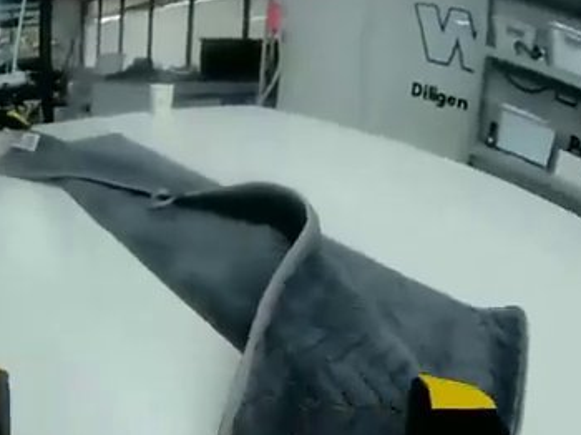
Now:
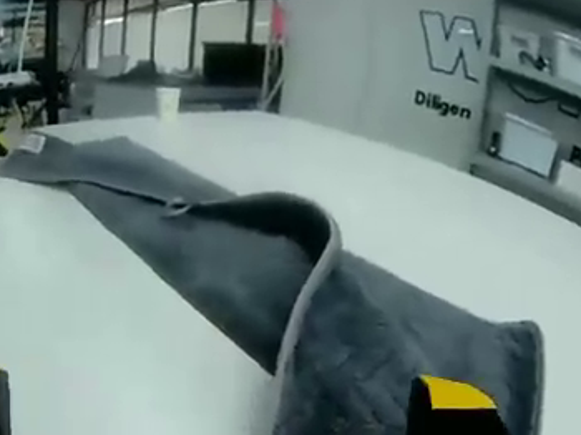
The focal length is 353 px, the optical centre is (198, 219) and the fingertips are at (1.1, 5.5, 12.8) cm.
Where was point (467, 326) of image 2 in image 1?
[448, 311]
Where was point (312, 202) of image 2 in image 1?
[292, 190]
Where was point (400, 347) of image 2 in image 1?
[374, 331]
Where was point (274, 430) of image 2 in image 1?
[240, 407]
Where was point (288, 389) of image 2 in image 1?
[256, 368]
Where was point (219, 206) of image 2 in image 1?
[203, 197]
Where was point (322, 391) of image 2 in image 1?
[293, 372]
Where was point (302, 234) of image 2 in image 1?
[285, 223]
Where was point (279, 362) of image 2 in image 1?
[249, 342]
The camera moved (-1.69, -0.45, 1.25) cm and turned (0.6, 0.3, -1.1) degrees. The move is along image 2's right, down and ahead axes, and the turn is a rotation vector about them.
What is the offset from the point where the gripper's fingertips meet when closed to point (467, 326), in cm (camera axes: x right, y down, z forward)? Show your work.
In image 1: (448, 311)
Lens distortion: too large to triangulate
Depth by eye ≈ 20.2 cm
Right of the camera ≈ 20.6 cm
Down from the camera ≈ 8.2 cm
Offset = (right, down, depth) − fingertips = (20.6, 8.2, 20.2) − (1.1, 5.5, 12.8) = (19.5, 2.7, 7.4) cm
Between the fingers? no
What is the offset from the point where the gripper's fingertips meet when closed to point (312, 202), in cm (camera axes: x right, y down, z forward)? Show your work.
In image 1: (292, 190)
Lens distortion: too large to triangulate
Depth by eye ≈ 28.6 cm
Right of the camera ≈ 9.7 cm
Down from the camera ≈ -1.4 cm
Offset = (right, down, depth) − fingertips = (9.7, -1.4, 28.6) − (1.1, 5.5, 12.8) = (8.6, -6.9, 15.8) cm
Between the fingers? no
